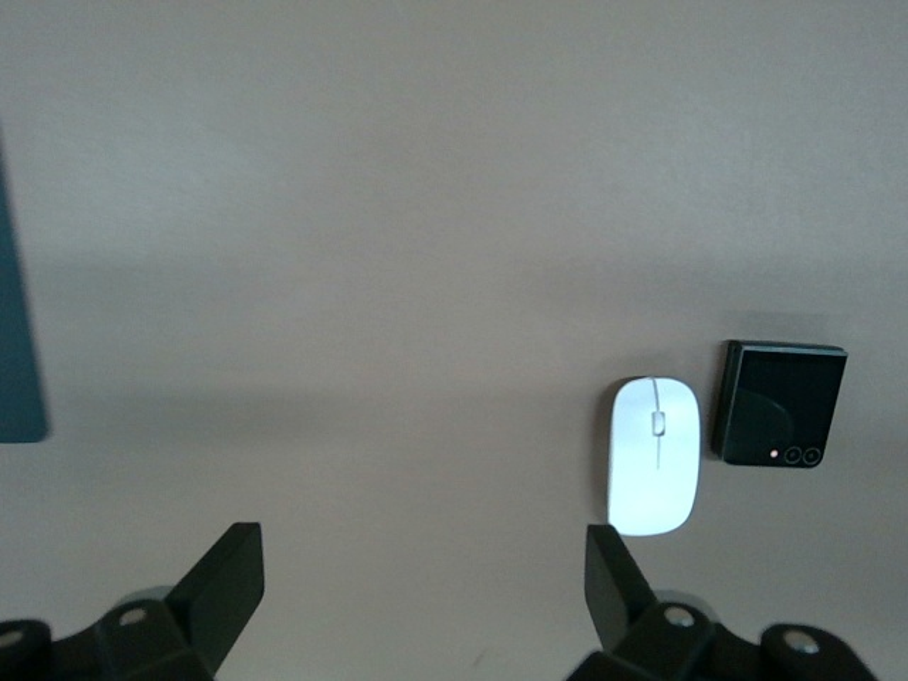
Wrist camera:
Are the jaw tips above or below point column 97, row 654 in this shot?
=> Above
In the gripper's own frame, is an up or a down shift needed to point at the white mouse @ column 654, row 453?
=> Down
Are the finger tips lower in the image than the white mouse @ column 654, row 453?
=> Yes
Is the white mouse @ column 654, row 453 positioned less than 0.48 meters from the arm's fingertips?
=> Yes
